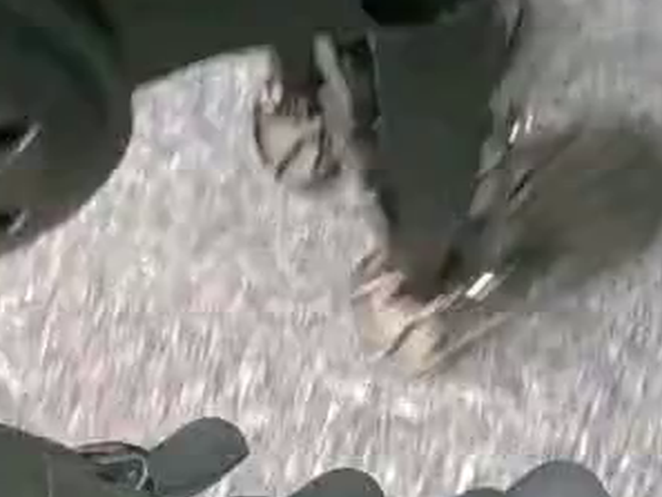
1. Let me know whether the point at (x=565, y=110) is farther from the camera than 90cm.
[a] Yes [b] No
b
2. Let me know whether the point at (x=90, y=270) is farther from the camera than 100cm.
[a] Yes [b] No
b
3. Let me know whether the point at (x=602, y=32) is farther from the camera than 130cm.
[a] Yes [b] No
b
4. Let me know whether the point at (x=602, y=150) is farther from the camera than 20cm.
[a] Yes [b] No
a
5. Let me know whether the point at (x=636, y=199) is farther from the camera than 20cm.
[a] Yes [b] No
a
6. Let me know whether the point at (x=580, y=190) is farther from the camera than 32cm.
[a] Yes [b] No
a
